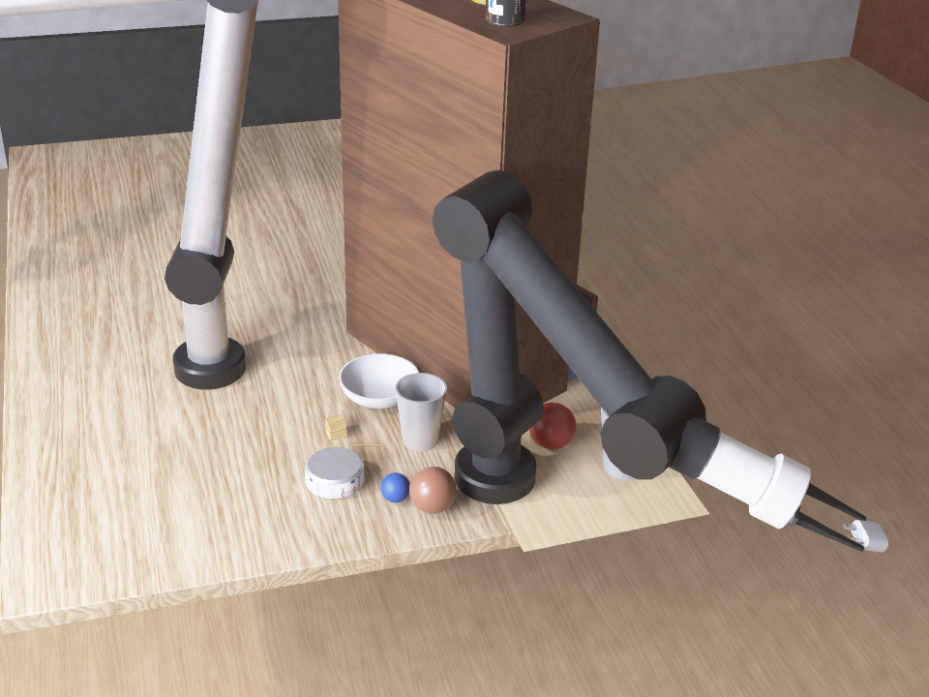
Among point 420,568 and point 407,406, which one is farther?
point 420,568

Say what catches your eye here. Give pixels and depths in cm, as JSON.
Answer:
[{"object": "cube", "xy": [336, 428], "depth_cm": 197.2}]

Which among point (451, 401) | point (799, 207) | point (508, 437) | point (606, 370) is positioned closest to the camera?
point (606, 370)

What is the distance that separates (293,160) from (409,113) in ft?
3.14

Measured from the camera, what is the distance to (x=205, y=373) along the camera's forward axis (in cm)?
206.3

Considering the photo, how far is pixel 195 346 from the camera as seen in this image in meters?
2.06

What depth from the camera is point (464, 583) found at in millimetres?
2749

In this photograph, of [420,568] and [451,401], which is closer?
[451,401]

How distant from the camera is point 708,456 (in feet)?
5.03

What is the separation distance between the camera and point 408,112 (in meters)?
1.88

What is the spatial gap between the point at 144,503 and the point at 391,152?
2.051 feet

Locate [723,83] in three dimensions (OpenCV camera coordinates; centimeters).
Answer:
(101.1, -103.4, 509.4)

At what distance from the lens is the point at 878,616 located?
2703 millimetres

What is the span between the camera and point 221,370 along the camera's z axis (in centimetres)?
207.0

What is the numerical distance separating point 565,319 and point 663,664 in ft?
3.96

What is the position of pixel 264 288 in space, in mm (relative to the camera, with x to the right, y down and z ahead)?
(-359, -107, 2345)

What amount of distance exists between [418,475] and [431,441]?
0.465ft

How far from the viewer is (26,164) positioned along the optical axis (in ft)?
8.98
